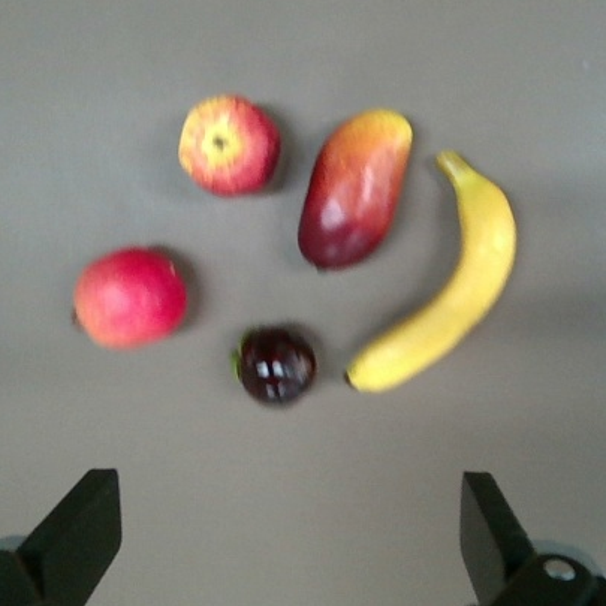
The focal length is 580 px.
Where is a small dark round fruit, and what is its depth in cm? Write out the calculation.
Location: (273, 358)
Edge pixels: (235, 365), (314, 365)
Size in the image = 314 - 235 = 79 px
Actual size ≈ 5.9 cm
Distance from the camera = focal length * actual size / size in the image = 580 * 5.9 / 79 = 43.3 cm
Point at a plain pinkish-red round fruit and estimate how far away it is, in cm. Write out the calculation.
Location: (130, 298)
Edge pixels: (75, 318), (182, 278)
Size in the image = sqrt((182 - 75)^2 + (318 - 278)^2) = 114 px
Actual size ≈ 8.1 cm
Distance from the camera = focal length * actual size / size in the image = 580 * 8.1 / 114 = 41.2 cm
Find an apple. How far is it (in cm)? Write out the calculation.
Location: (229, 142)
Edge pixels: (228, 95), (228, 195)
Size in the image = 195 - 95 = 100 px
Actual size ≈ 6.7 cm
Distance from the camera = focal length * actual size / size in the image = 580 * 6.7 / 100 = 38.9 cm
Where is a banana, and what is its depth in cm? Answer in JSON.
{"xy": [433, 329], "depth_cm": 42.5}
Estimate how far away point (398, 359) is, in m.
0.433
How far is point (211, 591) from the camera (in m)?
0.513
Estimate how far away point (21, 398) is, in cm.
49.9
